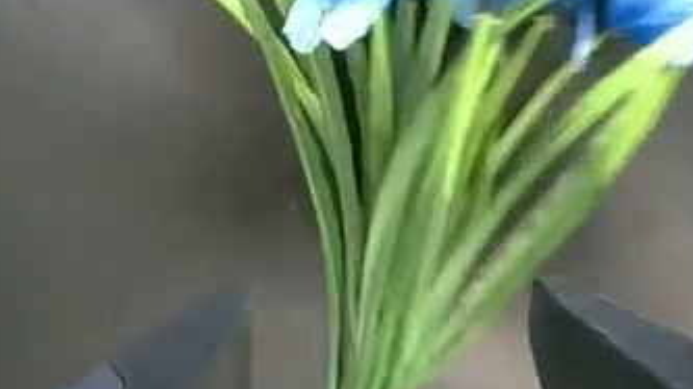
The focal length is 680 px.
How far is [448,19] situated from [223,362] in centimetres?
8.0

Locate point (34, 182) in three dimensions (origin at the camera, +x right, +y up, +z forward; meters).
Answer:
(-0.082, 0.003, 0.177)

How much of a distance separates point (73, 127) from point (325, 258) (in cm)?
7.3

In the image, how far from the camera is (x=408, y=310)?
15.3 cm

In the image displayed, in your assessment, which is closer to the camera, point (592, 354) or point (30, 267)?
point (592, 354)

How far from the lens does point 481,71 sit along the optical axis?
132 millimetres

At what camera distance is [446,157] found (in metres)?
0.14

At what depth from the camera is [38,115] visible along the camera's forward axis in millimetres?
174

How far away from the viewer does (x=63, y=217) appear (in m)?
0.18

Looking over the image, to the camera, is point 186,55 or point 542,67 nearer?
point 542,67

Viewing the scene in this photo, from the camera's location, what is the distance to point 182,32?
16.8cm

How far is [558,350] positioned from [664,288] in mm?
89

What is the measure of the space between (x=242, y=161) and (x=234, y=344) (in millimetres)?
91

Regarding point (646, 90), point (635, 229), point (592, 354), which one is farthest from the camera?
point (635, 229)

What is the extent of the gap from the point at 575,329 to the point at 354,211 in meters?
0.07

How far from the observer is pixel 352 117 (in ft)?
0.49

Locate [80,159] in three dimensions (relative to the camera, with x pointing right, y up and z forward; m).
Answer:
(-0.069, 0.009, 0.175)

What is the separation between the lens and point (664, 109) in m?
0.16

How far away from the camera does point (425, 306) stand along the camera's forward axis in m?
0.15

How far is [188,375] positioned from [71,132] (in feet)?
0.40

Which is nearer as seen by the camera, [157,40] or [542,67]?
[542,67]

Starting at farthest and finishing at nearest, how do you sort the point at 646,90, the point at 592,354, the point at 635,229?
1. the point at 635,229
2. the point at 646,90
3. the point at 592,354

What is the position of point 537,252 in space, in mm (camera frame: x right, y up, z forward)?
(44, -13, 155)
